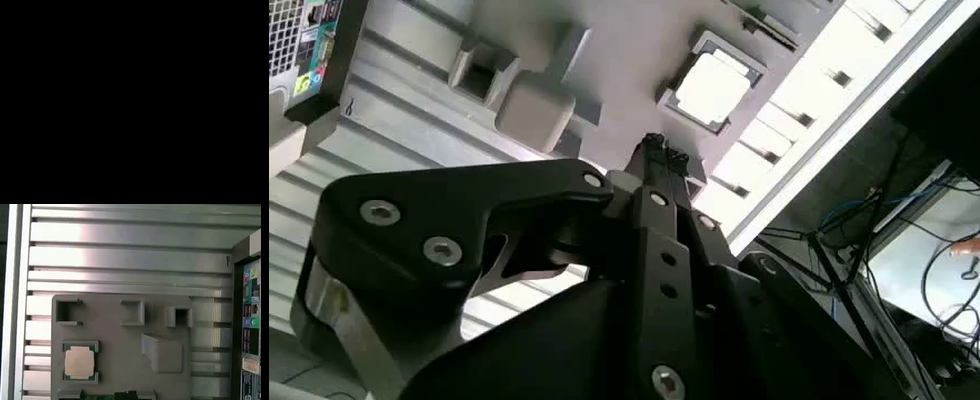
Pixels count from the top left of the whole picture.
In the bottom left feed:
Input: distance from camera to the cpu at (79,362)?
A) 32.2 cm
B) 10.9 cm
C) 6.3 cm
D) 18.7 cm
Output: A)
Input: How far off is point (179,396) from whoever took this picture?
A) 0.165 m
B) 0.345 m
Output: B)
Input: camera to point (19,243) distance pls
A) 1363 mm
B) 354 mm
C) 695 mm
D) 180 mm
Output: B)
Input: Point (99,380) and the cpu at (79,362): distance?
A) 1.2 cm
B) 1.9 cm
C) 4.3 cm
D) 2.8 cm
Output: C)
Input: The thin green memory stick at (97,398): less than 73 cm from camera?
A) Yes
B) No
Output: A)
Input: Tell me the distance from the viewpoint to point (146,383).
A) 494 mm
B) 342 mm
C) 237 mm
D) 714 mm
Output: B)
